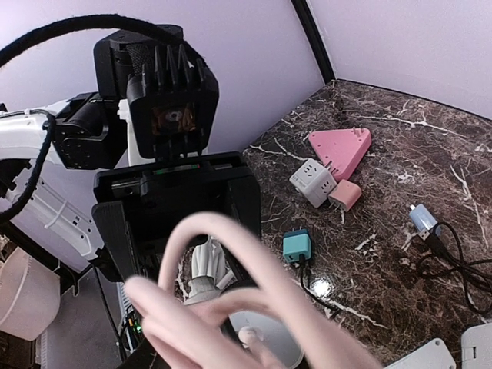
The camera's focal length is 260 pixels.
- Reading the photo row by row from the top, which of the white plug at pixel (313, 180) or the small teal plug at pixel (296, 241) would you reach first?
- the white plug
- Treating the picture as a map oriented with north at the top, which is further south: the small teal plug at pixel (296, 241) or the white plug at pixel (313, 180)?
- the small teal plug
